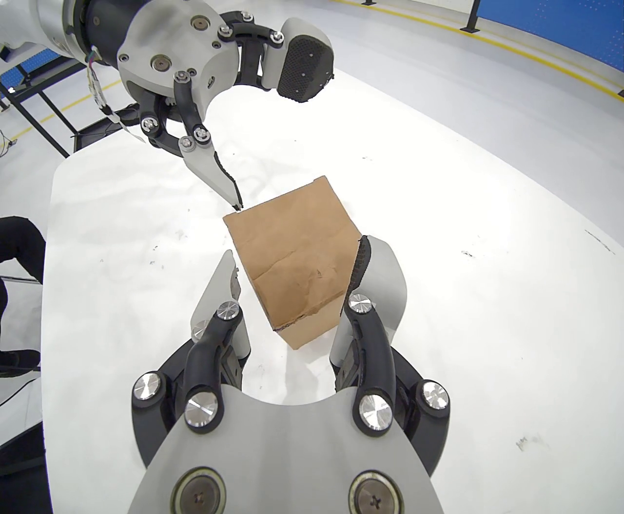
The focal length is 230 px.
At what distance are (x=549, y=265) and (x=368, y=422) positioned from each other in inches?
11.08

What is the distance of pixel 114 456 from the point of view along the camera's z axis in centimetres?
18.5

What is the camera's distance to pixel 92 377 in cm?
22.2

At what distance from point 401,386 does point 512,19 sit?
2894 mm

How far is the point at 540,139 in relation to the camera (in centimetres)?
115.4

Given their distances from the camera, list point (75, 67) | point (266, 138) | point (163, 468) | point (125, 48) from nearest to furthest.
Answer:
point (163, 468)
point (125, 48)
point (266, 138)
point (75, 67)

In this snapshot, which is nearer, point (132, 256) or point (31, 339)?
point (132, 256)

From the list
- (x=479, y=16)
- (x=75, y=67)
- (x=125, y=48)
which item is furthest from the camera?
(x=479, y=16)

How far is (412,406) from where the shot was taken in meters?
0.065

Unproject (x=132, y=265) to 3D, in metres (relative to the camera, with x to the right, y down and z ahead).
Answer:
(-0.195, 0.017, 0.285)

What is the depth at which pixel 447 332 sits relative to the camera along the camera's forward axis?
0.197 m

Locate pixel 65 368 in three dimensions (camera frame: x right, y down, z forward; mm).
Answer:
(-231, 119, 231)

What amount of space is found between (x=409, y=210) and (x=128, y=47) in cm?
27.4

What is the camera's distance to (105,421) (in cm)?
20.0

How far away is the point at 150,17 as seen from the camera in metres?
0.131

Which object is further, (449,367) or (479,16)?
(479,16)

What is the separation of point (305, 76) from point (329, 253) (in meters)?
0.139

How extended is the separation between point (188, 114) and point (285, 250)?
9.9 cm

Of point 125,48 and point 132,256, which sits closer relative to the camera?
point 125,48

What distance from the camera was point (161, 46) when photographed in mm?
135

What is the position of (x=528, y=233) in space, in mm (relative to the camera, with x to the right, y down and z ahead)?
(246, -19, 230)

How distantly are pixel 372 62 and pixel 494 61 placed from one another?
0.918 meters

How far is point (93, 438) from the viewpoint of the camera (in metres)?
0.194
